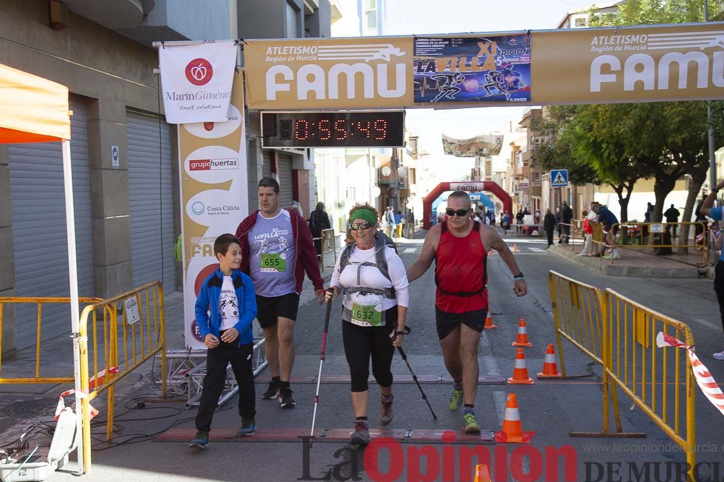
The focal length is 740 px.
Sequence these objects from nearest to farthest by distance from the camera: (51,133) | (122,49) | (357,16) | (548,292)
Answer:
(51,133) < (122,49) < (548,292) < (357,16)

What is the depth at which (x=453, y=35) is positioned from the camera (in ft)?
28.4

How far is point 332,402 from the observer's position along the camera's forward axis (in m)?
7.16

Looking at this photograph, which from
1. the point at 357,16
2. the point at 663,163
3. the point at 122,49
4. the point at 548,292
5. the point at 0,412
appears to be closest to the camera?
the point at 0,412

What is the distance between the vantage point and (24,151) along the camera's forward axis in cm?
1010

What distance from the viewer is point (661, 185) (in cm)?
2737

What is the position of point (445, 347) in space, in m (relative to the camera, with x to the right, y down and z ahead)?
(0.74, 0.95, 6.55)

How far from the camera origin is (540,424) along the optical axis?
6.30m

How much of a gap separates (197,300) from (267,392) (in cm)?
189

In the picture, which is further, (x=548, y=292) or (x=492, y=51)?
(x=548, y=292)

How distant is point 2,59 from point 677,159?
22.3m

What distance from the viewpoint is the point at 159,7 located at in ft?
39.9

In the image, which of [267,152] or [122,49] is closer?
[122,49]

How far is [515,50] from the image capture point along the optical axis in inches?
342

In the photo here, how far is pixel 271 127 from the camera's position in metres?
9.91

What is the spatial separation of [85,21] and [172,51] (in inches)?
165

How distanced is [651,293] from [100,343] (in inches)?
430

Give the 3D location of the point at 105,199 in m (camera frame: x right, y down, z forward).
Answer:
(-4.12, -0.66, 11.88)

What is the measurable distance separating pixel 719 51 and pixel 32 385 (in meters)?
8.46

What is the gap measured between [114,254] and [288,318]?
246 inches

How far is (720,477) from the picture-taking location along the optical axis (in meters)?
5.03

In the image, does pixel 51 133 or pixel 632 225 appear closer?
pixel 51 133

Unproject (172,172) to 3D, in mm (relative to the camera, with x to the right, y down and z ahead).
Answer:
(-3943, -1433, 15335)
